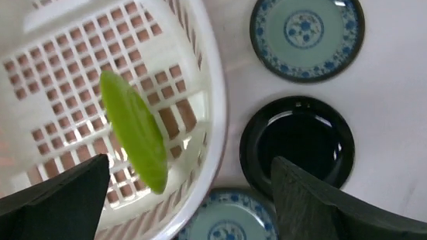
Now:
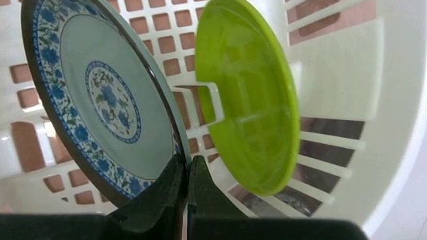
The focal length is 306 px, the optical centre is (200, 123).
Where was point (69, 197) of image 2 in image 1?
hidden
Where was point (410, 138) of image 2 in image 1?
[212, 145]
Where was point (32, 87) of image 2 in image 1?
[44, 141]
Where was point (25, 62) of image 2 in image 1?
[39, 129]
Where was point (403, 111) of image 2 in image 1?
[212, 126]
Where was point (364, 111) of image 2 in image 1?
[209, 127]
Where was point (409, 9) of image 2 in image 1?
[205, 54]
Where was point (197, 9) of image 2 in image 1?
[135, 67]
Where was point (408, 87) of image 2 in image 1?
[213, 108]
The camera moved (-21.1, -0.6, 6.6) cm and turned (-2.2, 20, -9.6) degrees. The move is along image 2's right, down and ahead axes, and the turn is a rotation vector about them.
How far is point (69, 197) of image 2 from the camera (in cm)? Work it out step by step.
Same point in image 1: hidden, so can't triangulate
Depth ~ 27.8 cm
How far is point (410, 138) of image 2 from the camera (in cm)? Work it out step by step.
Same point in image 1: (212, 145)
Lens distortion: small
With the camera's turn undone = (212, 145) rotated by (2.2, -20, 9.6) degrees = (100, 126)
Disparity in x = 100 - 410 = -310 px
Pixels from centre = 100 - 200 = -100 px
Depth = (focal length * move right - pixels from centre * move ahead) / disparity = (306 * (-21.1) - (-100) * 6.6) / (-310) = (-6456.6 - (-660)) / (-310) = -5796.6 / (-310) = 18.7 cm
